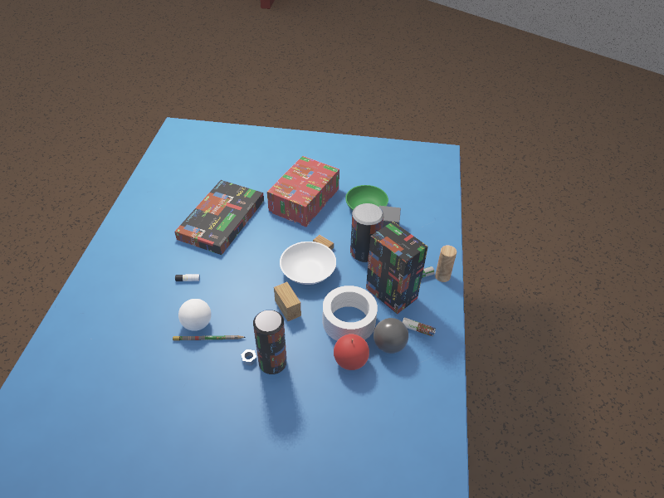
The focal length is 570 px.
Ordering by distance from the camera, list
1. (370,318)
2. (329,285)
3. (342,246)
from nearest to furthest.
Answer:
(370,318), (329,285), (342,246)

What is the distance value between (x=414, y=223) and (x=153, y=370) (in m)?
0.66

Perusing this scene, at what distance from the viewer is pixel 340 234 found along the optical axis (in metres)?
1.31

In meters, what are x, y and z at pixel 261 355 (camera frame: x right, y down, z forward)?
(-0.125, 0.190, 1.009)

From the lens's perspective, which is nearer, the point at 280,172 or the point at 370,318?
the point at 370,318

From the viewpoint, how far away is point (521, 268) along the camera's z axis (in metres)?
2.17

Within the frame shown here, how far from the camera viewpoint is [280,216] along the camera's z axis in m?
1.34

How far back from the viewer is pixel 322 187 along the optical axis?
4.348 ft

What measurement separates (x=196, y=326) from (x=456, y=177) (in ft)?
2.52

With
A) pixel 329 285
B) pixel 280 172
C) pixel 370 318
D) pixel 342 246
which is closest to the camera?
pixel 370 318

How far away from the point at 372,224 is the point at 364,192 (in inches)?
9.68

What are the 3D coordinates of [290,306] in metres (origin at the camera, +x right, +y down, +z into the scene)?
(-0.080, 0.113, 1.106)

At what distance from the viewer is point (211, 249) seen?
4.125ft

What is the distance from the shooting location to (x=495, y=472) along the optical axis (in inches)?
63.92

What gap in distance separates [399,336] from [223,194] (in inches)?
22.64

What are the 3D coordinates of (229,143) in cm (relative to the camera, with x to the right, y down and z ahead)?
(-28.0, -28.9, 154.7)

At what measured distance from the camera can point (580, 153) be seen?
8.815 feet

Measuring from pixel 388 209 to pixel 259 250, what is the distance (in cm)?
30.7

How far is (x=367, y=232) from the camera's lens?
1.18 m

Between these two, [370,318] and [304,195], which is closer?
[370,318]

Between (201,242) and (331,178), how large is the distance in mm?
342

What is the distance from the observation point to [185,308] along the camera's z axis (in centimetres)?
108.0

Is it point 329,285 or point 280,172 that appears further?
point 280,172
